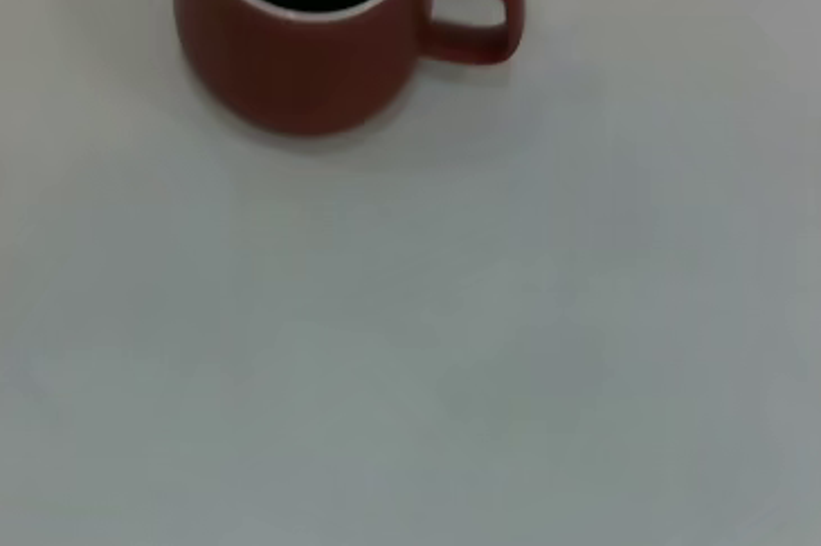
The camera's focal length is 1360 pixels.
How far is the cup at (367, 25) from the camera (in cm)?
50.3
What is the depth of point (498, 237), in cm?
53.5
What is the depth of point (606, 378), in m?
0.529
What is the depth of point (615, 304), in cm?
53.5
